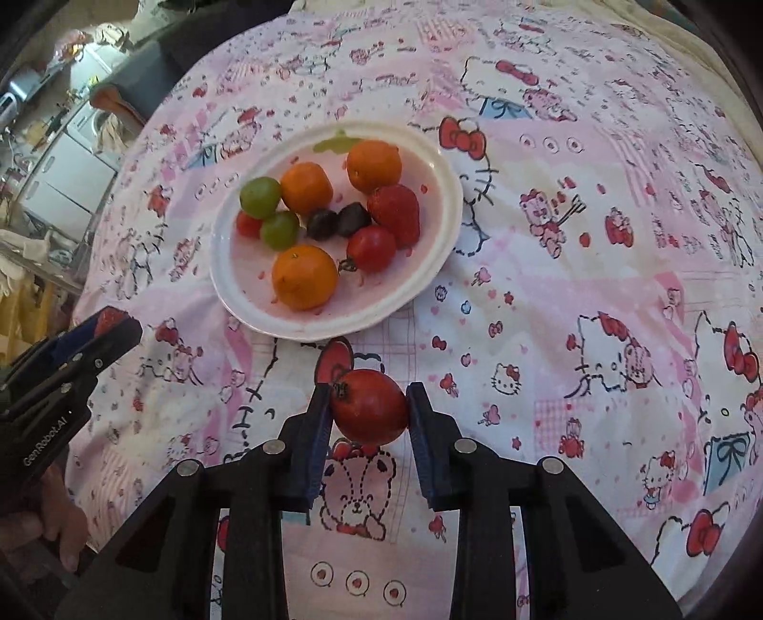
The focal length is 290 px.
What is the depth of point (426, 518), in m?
0.131
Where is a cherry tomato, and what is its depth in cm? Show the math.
Location: (372, 248)
Edge pixels: (347, 246), (395, 251)
Apparent span = √((395 - 347)² + (251 - 246)²) = 48 px
Physical span ≈ 3.1 cm
Depth = focal length × physical span / apparent span = 290 × 3.1 / 48 = 18.7 cm
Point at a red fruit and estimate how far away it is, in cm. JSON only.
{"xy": [393, 205], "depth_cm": 18.7}
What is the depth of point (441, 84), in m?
0.221
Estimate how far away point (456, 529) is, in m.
0.123
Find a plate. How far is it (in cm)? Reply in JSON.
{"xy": [364, 300], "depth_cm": 19.0}
